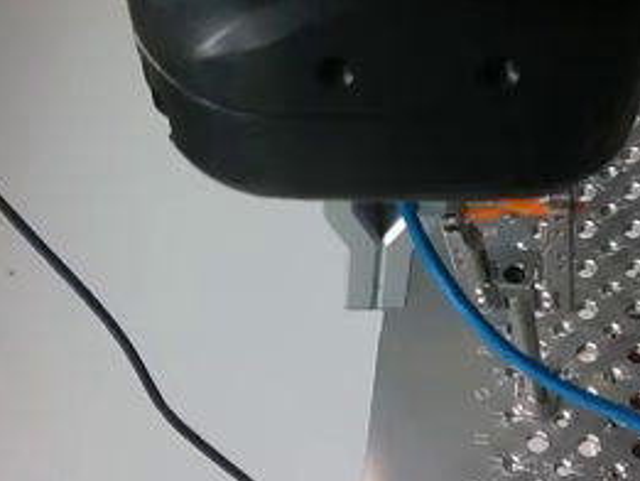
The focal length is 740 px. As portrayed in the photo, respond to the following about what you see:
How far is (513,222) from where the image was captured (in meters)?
0.360

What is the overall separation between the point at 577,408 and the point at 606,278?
0.061 meters

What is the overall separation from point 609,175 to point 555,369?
9.9 cm

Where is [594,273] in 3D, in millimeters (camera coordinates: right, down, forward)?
(123, 15, 334)

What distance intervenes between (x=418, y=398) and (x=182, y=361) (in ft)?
1.657

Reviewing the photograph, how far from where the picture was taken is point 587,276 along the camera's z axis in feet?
1.113

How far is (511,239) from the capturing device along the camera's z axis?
14.07 inches

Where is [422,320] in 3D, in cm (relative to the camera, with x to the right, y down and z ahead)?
(4.9, 3.8, 35.0)

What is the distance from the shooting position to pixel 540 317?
333mm

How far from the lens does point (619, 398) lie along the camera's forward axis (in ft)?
1.005

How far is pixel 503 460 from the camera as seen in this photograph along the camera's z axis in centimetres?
31.0

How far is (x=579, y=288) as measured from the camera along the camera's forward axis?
333 mm

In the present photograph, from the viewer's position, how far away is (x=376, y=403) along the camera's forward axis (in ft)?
1.106

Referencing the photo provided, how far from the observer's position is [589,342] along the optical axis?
0.321 meters

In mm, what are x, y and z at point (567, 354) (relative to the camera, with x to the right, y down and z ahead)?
(107, 49, 321)
